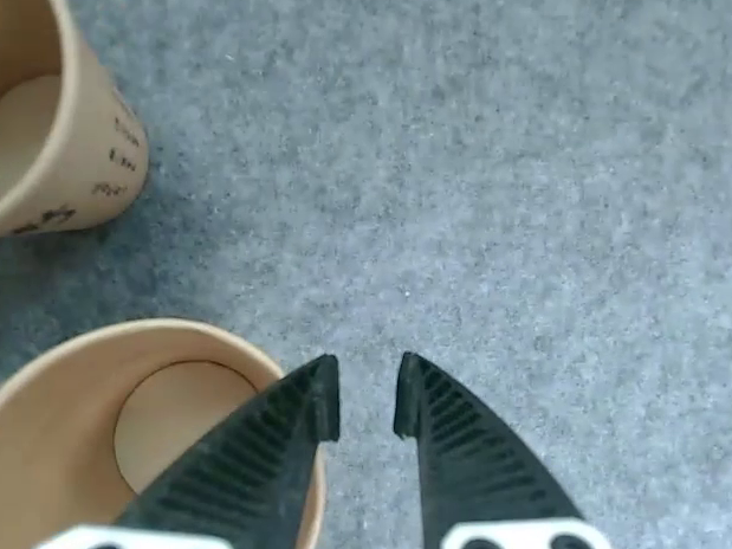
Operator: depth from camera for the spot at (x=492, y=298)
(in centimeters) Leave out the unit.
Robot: 19.9
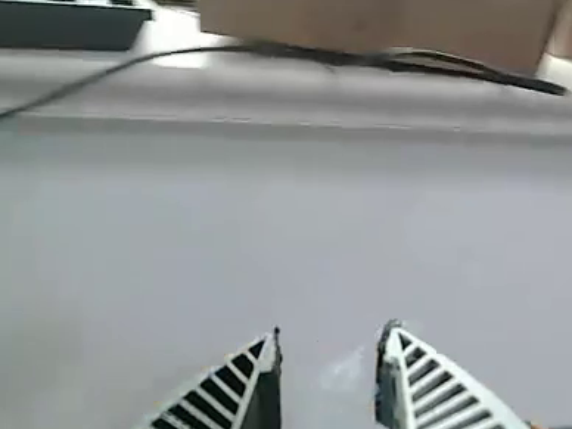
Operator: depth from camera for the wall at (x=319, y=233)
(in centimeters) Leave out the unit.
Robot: 40.2
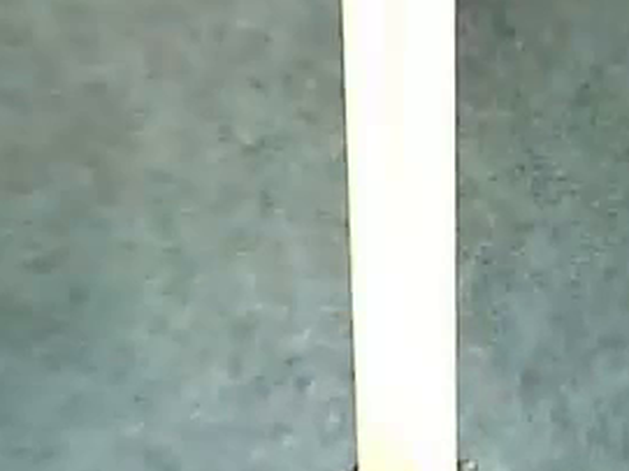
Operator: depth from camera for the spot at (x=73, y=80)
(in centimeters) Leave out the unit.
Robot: 33.3
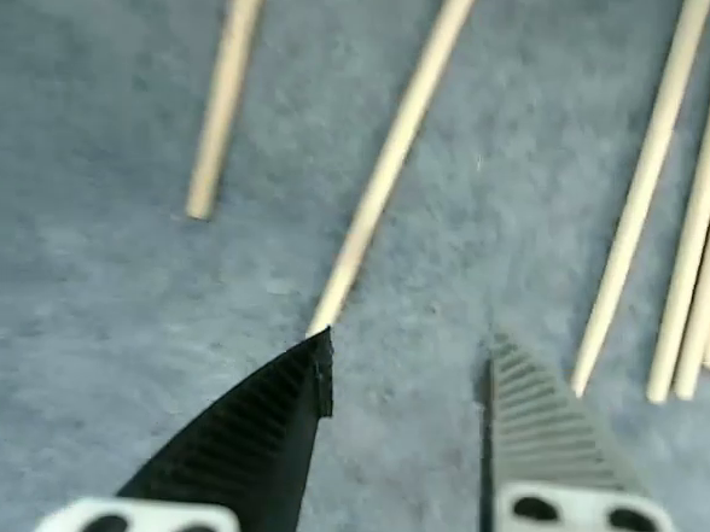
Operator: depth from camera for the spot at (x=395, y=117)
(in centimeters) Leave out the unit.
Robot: 14.6
